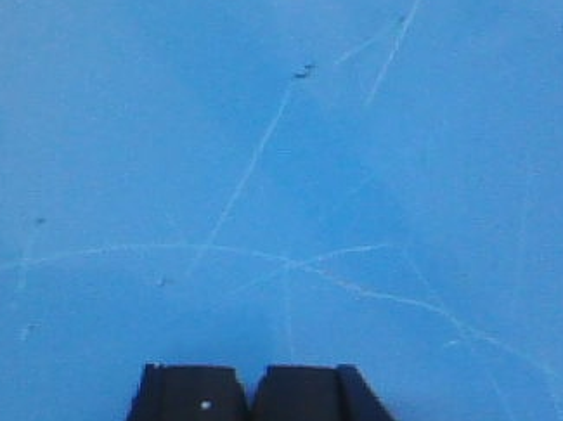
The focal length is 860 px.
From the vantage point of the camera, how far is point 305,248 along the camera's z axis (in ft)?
0.440

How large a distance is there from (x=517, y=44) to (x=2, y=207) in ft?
0.284

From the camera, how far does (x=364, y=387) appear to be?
0.359ft

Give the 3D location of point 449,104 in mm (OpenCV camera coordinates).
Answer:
(27, -17, 140)

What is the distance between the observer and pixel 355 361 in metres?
0.132

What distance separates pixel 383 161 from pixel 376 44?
0.020m

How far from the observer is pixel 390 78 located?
139mm

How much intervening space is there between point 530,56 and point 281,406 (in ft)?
0.247

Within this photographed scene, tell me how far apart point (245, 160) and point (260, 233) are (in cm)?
1.2

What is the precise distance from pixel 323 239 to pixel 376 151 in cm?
1.7

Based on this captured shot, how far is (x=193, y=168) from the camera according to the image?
0.134 meters

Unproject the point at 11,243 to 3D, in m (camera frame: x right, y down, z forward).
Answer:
(-0.041, 0.005, 0.128)

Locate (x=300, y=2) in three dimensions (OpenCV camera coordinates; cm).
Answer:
(0.3, -3.4, 14.0)

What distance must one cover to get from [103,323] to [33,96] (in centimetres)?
3.7

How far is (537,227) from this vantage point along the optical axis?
139mm

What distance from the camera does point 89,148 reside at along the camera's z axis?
0.433 ft

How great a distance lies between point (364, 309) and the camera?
0.134 metres

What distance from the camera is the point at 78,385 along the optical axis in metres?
0.126
